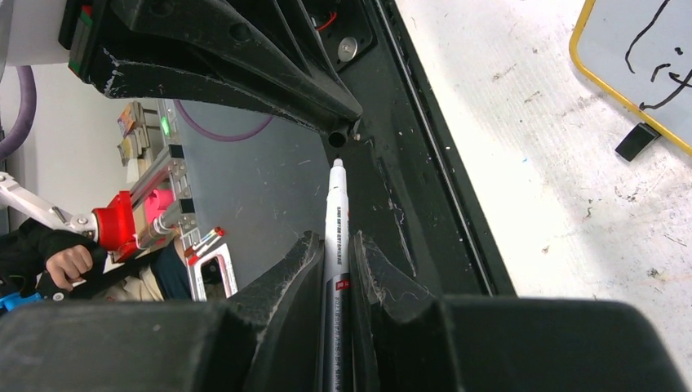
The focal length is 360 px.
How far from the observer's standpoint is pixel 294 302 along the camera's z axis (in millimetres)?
75

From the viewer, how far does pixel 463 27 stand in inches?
13.30

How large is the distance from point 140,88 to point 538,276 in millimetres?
318

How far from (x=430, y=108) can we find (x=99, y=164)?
2.305 metres

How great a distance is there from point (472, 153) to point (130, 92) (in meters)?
0.284

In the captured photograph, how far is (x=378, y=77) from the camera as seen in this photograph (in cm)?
40.7

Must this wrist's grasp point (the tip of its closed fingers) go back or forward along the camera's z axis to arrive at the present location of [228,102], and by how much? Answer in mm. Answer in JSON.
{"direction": "forward", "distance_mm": 28}

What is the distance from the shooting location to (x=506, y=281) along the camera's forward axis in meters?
0.320

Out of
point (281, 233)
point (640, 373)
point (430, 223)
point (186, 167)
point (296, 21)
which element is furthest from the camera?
point (186, 167)

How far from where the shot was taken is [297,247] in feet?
0.387

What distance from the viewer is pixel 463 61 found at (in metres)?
0.340

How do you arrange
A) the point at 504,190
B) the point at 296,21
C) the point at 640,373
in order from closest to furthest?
1. the point at 640,373
2. the point at 296,21
3. the point at 504,190

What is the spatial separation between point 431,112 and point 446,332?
0.358 m

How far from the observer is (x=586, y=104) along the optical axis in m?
0.275

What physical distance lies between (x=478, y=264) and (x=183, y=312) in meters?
0.341

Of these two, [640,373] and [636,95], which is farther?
[636,95]

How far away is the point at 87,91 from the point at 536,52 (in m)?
2.667

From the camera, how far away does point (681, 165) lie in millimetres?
239

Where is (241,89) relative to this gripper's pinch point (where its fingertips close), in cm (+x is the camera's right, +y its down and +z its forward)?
(-4.7, -7.0, 2.4)

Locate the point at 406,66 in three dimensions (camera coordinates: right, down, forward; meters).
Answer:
(0.069, -0.139, 0.382)

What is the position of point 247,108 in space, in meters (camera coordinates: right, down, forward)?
(-0.049, -0.045, 0.182)

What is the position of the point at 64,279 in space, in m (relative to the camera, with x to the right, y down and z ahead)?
(-0.537, 0.162, 0.675)

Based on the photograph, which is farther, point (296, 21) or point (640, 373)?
point (296, 21)

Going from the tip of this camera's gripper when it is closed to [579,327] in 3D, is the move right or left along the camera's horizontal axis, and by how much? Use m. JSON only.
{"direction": "right", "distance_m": 0.024}

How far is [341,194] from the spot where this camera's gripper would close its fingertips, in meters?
0.022

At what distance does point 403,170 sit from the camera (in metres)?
0.388

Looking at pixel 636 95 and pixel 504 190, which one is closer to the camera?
pixel 636 95
